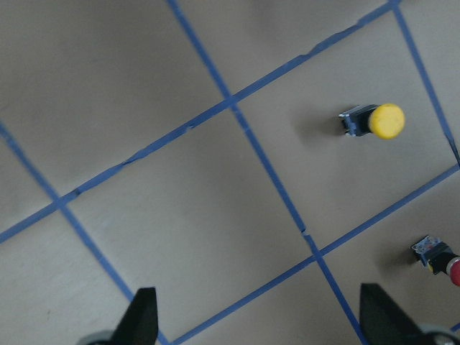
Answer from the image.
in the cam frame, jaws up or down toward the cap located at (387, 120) Up
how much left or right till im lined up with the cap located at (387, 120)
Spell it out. Seventeen centimetres right
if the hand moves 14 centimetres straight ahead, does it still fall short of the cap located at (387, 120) Yes
